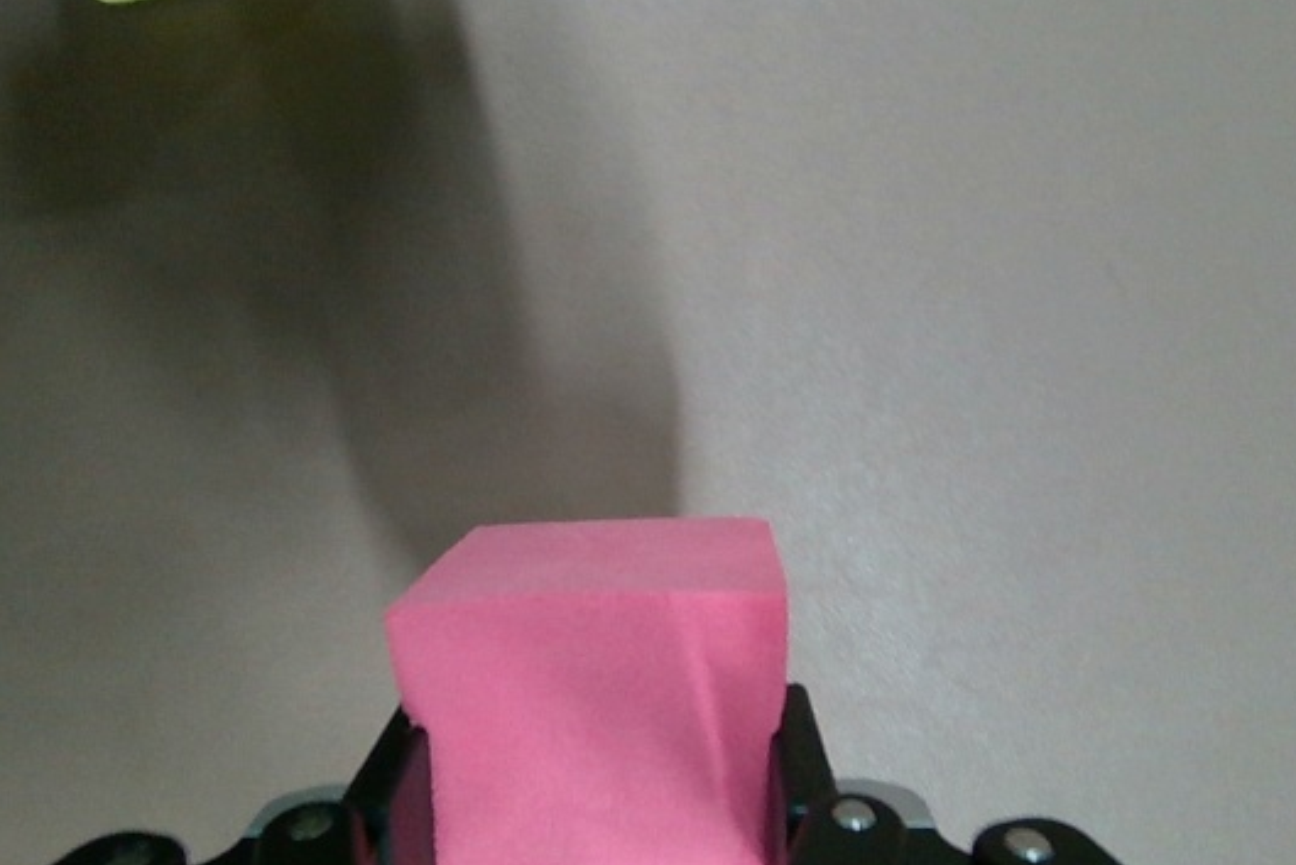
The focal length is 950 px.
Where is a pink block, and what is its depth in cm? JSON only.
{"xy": [591, 670], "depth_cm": 13.9}
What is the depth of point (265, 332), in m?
0.231
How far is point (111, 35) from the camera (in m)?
0.223
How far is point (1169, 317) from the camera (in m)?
0.243
